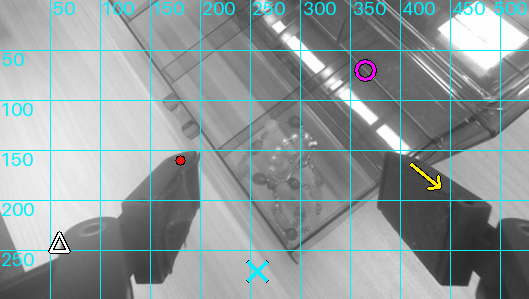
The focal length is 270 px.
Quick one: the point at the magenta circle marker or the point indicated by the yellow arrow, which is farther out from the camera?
the point at the magenta circle marker
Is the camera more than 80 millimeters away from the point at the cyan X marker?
yes
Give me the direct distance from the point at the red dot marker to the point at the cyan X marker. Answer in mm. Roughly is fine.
125 millimeters
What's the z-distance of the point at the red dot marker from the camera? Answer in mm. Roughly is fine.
91 millimeters
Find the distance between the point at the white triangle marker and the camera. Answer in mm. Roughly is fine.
195 millimeters
